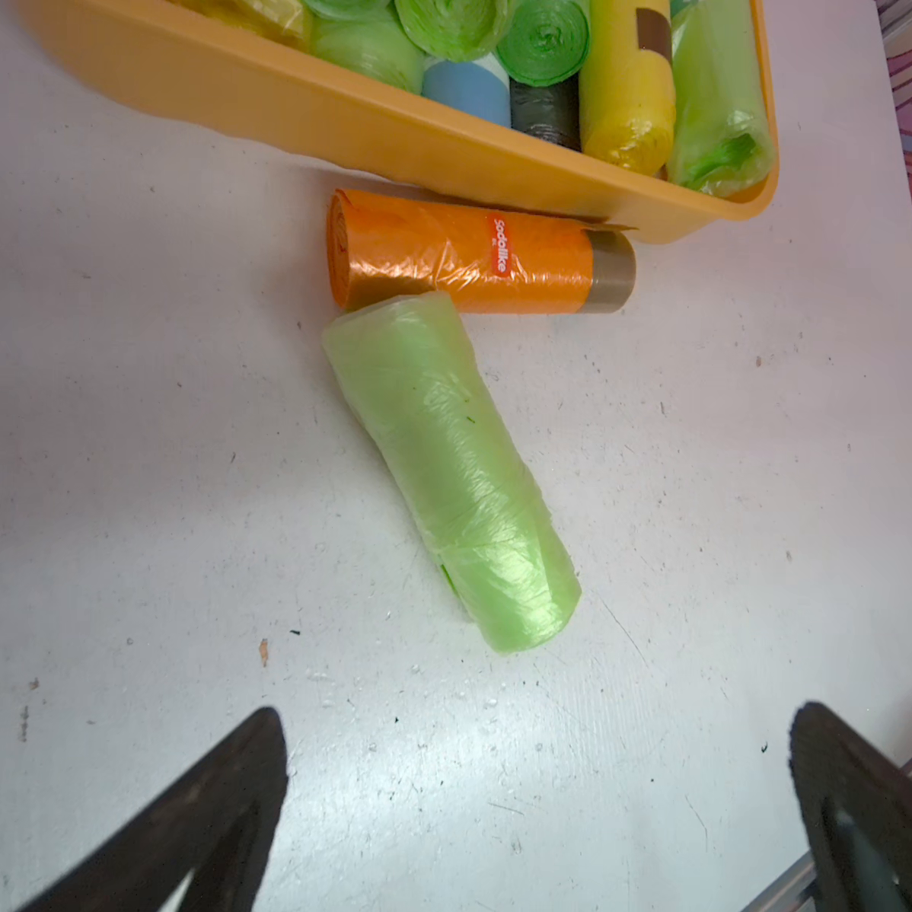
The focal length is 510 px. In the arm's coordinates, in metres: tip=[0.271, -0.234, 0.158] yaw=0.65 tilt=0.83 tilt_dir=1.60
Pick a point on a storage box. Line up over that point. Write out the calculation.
Storage box: at (161, 58)
Going straight down, the gripper lands at: (348, 632)
Offset right in the picture ≈ -0.078 m
Offset up in the picture ≈ 0.171 m
Picture right, in the arm's axes = (cos(yaw), sin(yaw)) = (cos(0.65), sin(0.65)) = (0.796, 0.605)
Picture up, in the arm's axes = (-sin(yaw), cos(yaw)) = (-0.605, 0.796)
Move = offset right * picture right + offset up * picture up = -0.078 * (0.796, 0.605) + 0.171 * (-0.605, 0.796) = (-0.166, 0.089) m
New position = tip + move = (0.271, -0.234) + (-0.166, 0.089) = (0.105, -0.145) m
Length of the move = sqrt((-0.166)^2 + 0.089^2) = 0.188 m
Lined up before the move (within 0.02 m)? 0.188 >= 0.02, so no
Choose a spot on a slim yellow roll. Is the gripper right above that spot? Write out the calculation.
Slim yellow roll: at (629, 97)
Going straight down, the gripper lands at: (348, 632)
Offset right in the picture ≈ 0.085 m
Offset up in the picture ≈ 0.213 m
Picture right, in the arm's axes = (cos(yaw), sin(yaw)) = (cos(0.65), sin(0.65)) = (0.796, 0.605)
Picture up, in the arm's axes = (-sin(yaw), cos(yaw)) = (-0.605, 0.796)
Move = offset right * picture right + offset up * picture up = 0.085 * (0.796, 0.605) + 0.213 * (-0.605, 0.796) = (-0.061, 0.221) m
New position = tip + move = (0.271, -0.234) + (-0.061, 0.221) = (0.210, -0.013) m
Length of the move = sqrt((-0.061)^2 + 0.221^2) = 0.229 m
Lined up (within 0.02 m)? 0.229 >= 0.02, so no
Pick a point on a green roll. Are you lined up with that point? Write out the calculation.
Green roll: at (400, 353)
Going straight down, the gripper lands at: (348, 632)
Offset right in the picture ≈ 0.000 m
Offset up in the picture ≈ 0.098 m
Picture right, in the arm's axes = (cos(yaw), sin(yaw)) = (cos(0.65), sin(0.65)) = (0.796, 0.605)
Picture up, in the arm's axes = (-sin(yaw), cos(yaw)) = (-0.605, 0.796)
Move = offset right * picture right + offset up * picture up = 0.000 * (0.796, 0.605) + 0.098 * (-0.605, 0.796) = (-0.059, 0.078) m
New position = tip + move = (0.271, -0.234) + (-0.059, 0.078) = (0.212, -0.156) m
Length of the move = sqrt((-0.059)^2 + 0.078^2) = 0.098 m
Lined up (within 0.02 m)? 0.098 >= 0.02, so no
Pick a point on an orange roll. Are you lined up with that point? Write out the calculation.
Orange roll: at (507, 261)
Going straight down, the gripper lands at: (348, 632)
Offset right in the picture ≈ 0.049 m
Offset up in the picture ≈ 0.150 m
Picture right, in the arm's axes = (cos(yaw), sin(yaw)) = (cos(0.65), sin(0.65)) = (0.796, 0.605)
Picture up, in the arm's axes = (-sin(yaw), cos(yaw)) = (-0.605, 0.796)
Move = offset right * picture right + offset up * picture up = 0.049 * (0.796, 0.605) + 0.150 * (-0.605, 0.796) = (-0.052, 0.149) m
New position = tip + move = (0.271, -0.234) + (-0.052, 0.149) = (0.219, -0.085) m
Length of the move = sqrt((-0.052)^2 + 0.149^2) = 0.158 m
Lined up (within 0.02 m)? 0.158 >= 0.02, so no
